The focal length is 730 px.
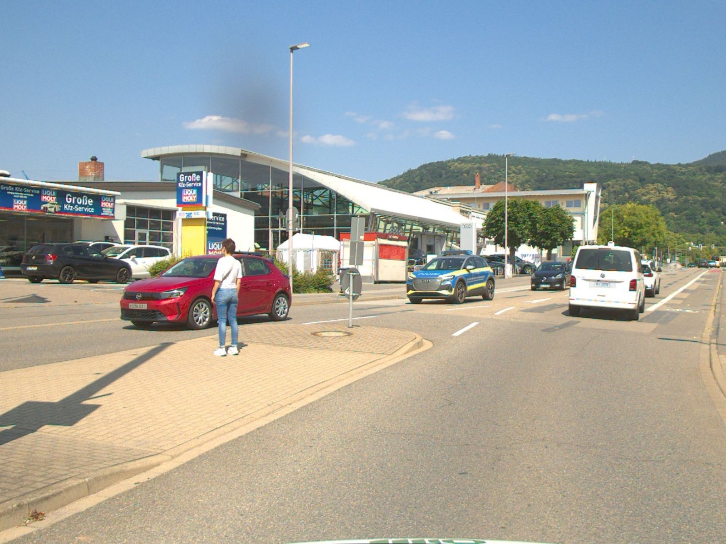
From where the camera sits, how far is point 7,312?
53.6 ft

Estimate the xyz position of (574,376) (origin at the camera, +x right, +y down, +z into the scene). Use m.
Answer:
(2.87, 1.35, 9.82)

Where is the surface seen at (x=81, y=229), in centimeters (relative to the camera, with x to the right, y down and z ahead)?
(-1386, -201, 3664)

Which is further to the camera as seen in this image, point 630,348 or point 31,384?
point 630,348

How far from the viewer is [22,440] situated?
608cm

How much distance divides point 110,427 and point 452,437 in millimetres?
3063

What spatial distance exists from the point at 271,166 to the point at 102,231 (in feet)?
75.6

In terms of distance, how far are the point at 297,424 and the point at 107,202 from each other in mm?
30403

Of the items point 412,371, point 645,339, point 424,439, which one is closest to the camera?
point 424,439

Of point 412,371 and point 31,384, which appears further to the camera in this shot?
point 412,371

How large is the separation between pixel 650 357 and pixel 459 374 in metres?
4.31

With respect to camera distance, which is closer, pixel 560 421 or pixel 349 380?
pixel 560 421

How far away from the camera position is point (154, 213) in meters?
47.4

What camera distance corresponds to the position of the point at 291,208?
28303 mm

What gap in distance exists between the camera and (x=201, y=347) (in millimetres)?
11679

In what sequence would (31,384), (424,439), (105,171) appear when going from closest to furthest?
(424,439) < (31,384) < (105,171)

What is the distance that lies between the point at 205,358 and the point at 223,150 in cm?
5169

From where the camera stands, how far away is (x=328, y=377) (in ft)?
30.8

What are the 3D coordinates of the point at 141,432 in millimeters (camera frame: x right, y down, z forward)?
(-1955, 1352, 6561)

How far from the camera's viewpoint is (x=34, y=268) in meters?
26.6

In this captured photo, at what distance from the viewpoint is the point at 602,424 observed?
7.12 m

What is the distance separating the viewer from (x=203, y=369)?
9.72 m

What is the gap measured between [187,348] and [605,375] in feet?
20.6
